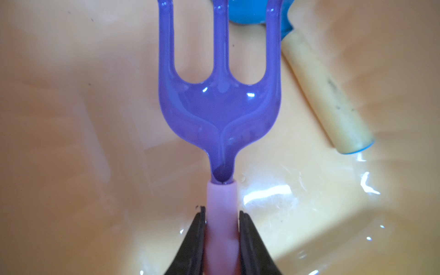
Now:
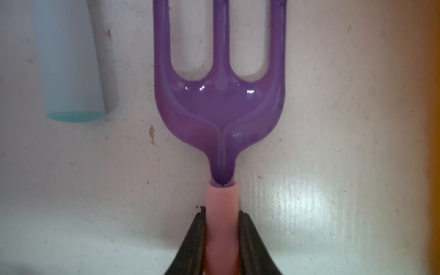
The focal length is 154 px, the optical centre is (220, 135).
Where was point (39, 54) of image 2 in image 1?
out of view
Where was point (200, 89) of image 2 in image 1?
moved
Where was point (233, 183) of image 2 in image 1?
moved
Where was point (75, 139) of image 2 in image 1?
out of view
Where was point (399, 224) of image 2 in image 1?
out of view
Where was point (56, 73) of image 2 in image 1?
out of view
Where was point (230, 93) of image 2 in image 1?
moved
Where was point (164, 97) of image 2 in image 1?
moved
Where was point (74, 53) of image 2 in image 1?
out of view
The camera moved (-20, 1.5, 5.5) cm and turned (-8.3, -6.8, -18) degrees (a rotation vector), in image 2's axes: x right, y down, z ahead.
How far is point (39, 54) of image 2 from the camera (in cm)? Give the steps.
In image 1: out of view, so can't triangulate
Depth by eye ≈ 7.8 cm
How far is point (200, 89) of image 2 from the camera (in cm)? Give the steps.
In image 1: it moved, so can't triangulate
Depth by eye ≈ 8.9 cm
